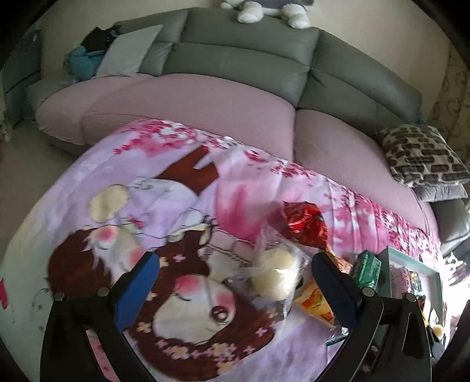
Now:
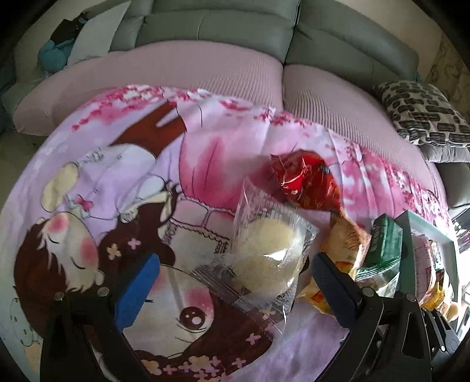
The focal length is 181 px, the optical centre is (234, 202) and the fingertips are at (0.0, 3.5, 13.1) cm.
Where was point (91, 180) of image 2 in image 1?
[142, 204]
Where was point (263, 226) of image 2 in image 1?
[274, 252]
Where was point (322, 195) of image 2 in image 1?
[315, 235]
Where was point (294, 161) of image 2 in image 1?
[299, 210]
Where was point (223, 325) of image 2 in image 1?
[241, 320]
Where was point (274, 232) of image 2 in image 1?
[281, 256]
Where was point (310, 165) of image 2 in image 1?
[310, 214]
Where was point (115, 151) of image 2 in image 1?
[162, 185]
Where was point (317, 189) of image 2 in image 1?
[313, 231]
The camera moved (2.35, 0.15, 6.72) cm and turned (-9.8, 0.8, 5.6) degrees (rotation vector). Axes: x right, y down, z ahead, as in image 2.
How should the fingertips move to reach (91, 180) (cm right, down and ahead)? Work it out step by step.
Same point in image 1: (142, 204)
Lens distortion: too large to triangulate
Depth ≈ 14.2 cm
Right of the camera ≈ -14.7 cm
Down from the camera ≈ -2.3 cm
From the fingertips = (right, down, depth) − fingertips = (-14.7, -2.3, 14.2) − (0.0, 3.5, 13.1) = (-14.7, -5.8, 1.1) cm
Would the fingertips close on that exact spot? no
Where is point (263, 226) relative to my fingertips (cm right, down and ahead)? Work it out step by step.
Same point in image 1: (274, 252)
Lens distortion: too large to triangulate
Depth ≈ 11.5 cm
Right of the camera = (x − centre x) × depth ÷ focal length = (263 − 234) × 11.5 ÷ 181 = 1.8 cm
Down from the camera = (y − centre y) × depth ÷ focal length = (226 − 202) × 11.5 ÷ 181 = 1.5 cm
From the fingertips = (right, down, depth) − fingertips = (1.8, 1.5, 11.5) − (0.0, 3.5, 13.1) = (1.8, -2.0, -1.6) cm
Would the fingertips close on that exact spot? no
